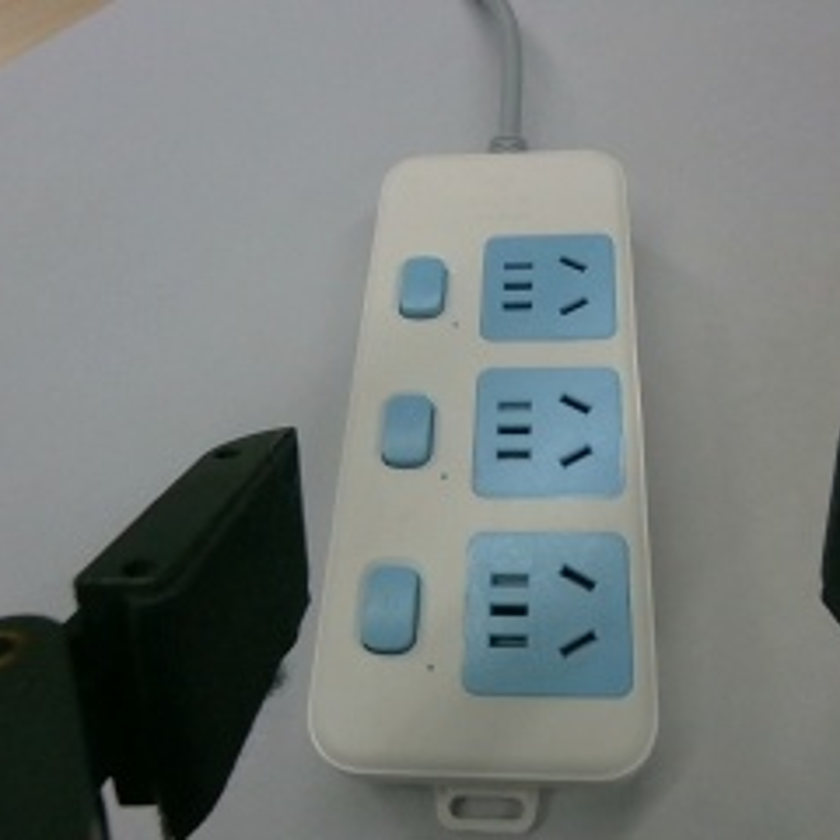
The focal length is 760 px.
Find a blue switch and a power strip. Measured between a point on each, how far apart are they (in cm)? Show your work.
Blue switch: pixel (390, 586), depth ≈ 16.7 cm
Power strip: pixel (484, 673), depth ≈ 15.8 cm
Difference in the image plane ≈ 2.7 cm
Depth difference = 16.7 - 15.8 = 0.9 cm
Distance = √(difference in the image plane² + depth difference²) = √(2.7² + 0.9²) = 2.8 cm
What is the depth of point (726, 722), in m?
0.174
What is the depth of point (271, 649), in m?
0.089
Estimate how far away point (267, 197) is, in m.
0.266
